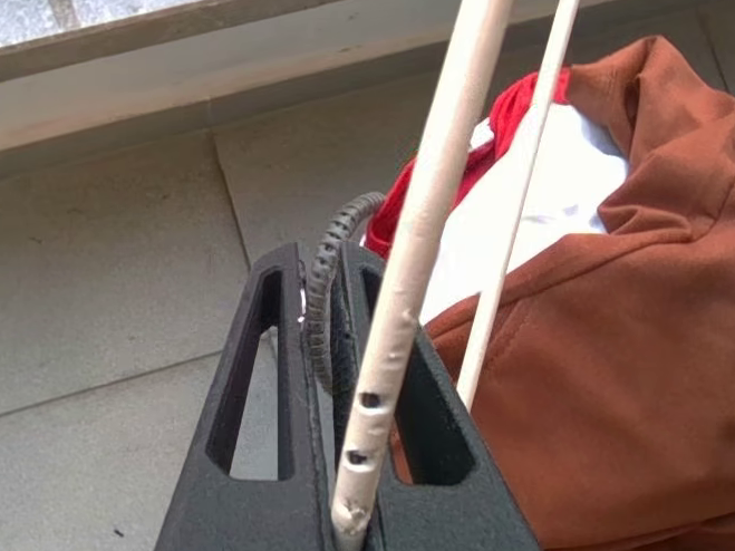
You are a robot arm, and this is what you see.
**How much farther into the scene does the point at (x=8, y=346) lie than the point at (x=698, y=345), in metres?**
0.354 meters.

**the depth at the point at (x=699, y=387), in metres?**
Estimated at 0.346 meters.

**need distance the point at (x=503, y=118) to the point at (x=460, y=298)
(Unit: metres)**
It comes to 0.128 meters.

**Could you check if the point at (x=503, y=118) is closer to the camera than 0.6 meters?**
yes

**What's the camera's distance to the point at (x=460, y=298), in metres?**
It's 0.387 meters away.

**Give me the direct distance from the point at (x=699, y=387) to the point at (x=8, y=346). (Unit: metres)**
It's about 0.621 meters.

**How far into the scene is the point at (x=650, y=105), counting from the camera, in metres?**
Estimated at 0.403 meters.

